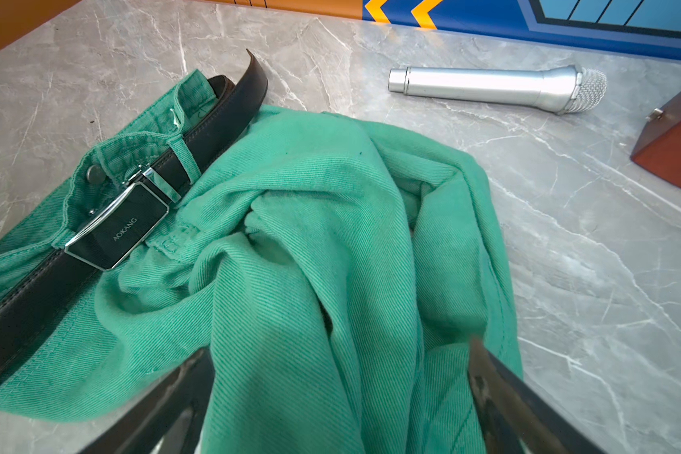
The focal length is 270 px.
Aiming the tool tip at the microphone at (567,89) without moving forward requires twenty-five centimetres right and six centimetres up.
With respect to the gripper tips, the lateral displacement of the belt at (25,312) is twenty-two centimetres left.
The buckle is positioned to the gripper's left.
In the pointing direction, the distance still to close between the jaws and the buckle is eleven centimetres.
